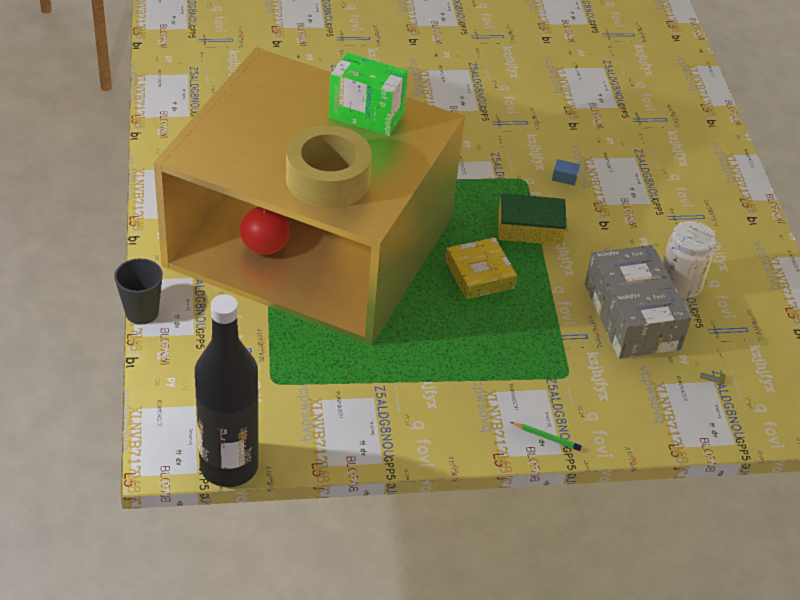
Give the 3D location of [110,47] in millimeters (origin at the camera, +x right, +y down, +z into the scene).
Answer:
(-766, -668, 3724)

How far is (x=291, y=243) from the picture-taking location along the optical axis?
6.870ft

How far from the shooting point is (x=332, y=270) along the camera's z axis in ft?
6.76

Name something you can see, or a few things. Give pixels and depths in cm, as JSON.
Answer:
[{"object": "box", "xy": [367, 93], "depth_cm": 194.8}, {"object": "pencil", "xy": [548, 436], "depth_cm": 188.1}]

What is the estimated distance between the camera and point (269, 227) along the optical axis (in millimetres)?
2028

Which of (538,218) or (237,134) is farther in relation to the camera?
(538,218)

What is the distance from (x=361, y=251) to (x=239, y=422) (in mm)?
464

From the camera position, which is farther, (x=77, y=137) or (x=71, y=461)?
(x=77, y=137)

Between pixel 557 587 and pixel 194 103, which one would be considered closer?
pixel 194 103

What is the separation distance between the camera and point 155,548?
2668 millimetres

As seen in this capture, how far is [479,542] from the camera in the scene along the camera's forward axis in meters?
2.73

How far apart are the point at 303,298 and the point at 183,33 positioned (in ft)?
2.22

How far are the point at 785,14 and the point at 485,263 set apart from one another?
2338 millimetres

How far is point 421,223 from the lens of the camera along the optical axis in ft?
6.58

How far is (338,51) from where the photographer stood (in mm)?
2447

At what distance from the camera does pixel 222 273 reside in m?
2.04

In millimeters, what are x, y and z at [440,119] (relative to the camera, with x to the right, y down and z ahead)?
(58, -259, 2021)

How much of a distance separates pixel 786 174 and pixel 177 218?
2.02 metres
